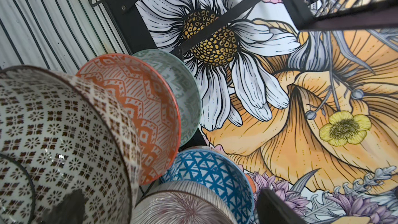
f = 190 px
Whether the pink-striped bowl at column 185, row 218 is to the gripper's right. (Y/N)
Y
how far left-right is the tiled bowl at column 51, row 140 relative to the hand
[mm] No need to be exact. Leave out the unit. Count right as positive.
-99
How far from the tips of my gripper is the orange-white bowl at column 137, row 110 (mm)? No need to be exact. Leave out the unit.
136
As viewed from the wrist camera, by how much is the pink-striped bowl at column 185, row 218 above or below the gripper's line (mm)? No need to be exact. Leave out the unit. Use signs: + is up.
-138
50 millimeters forward along the gripper axis — would that still leave it short of the tiled bowl at column 51, row 140? (Y/N)
Y
How far forward until the jaws are level with the pink-striped bowl at column 185, row 218 (mm)? No need to be exact. Leave out the unit.
76
